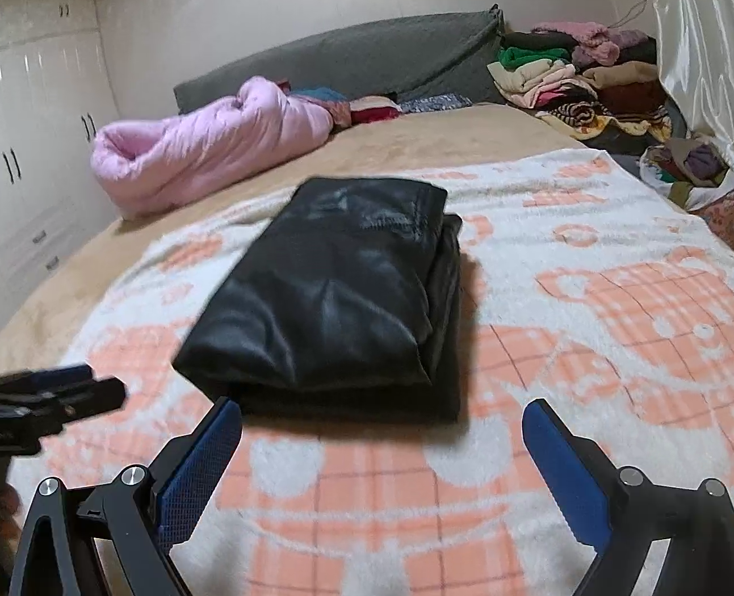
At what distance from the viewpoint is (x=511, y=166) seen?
0.658 m

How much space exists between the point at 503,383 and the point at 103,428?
38.9 cm

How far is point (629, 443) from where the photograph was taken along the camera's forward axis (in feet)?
0.547

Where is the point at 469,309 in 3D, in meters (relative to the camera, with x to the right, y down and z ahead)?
(0.097, 0.011, 0.320)

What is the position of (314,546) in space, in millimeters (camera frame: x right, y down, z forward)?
(-34, 150, 171)

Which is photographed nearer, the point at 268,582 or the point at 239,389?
the point at 268,582

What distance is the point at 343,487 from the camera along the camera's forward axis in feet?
0.662

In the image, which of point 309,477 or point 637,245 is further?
point 637,245

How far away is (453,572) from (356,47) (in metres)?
2.228

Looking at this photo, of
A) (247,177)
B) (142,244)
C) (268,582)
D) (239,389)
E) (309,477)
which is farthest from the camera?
(247,177)

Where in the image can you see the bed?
(431, 131)

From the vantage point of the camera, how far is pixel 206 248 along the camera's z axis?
1.917ft

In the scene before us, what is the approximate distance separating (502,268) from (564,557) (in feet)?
0.961

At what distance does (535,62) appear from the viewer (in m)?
1.212

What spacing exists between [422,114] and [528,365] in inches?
62.36

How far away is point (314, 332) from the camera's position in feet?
0.744

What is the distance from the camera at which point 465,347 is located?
281 millimetres

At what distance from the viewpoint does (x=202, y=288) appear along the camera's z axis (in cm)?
47.6
